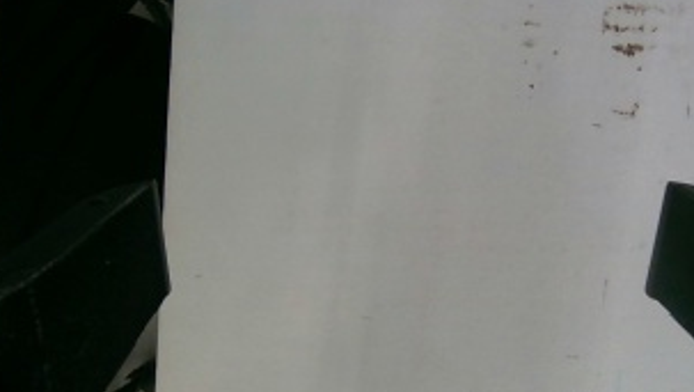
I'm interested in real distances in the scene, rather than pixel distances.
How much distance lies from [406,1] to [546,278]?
0.538 ft

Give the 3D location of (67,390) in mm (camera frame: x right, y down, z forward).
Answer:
(-37, 26, 68)

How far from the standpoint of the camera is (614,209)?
0.264 m

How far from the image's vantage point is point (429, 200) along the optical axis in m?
0.261

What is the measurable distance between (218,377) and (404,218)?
0.128m

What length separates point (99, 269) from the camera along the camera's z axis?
74 mm

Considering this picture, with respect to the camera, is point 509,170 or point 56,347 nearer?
point 56,347

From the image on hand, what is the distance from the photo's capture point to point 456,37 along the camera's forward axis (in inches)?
9.93

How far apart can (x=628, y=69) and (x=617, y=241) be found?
0.092 metres

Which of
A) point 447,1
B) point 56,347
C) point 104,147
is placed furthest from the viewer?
point 104,147

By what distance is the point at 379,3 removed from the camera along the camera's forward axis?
9.82 inches

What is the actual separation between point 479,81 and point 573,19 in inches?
2.35

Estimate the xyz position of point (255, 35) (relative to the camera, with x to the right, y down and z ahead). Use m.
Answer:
(-0.046, -0.082, 0.250)

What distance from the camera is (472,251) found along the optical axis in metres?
0.264

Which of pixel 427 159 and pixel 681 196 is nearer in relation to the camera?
pixel 681 196

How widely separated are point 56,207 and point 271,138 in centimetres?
19.6

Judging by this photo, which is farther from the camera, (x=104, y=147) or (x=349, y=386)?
(x=104, y=147)

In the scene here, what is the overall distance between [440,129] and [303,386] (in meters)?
0.153

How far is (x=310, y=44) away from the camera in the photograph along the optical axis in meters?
0.251

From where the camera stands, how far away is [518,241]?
26.4cm

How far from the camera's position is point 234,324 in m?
0.265

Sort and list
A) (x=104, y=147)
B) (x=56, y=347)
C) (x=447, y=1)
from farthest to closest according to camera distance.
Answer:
(x=104, y=147) > (x=447, y=1) > (x=56, y=347)

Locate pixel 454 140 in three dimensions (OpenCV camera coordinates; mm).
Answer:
(56, -29, 258)
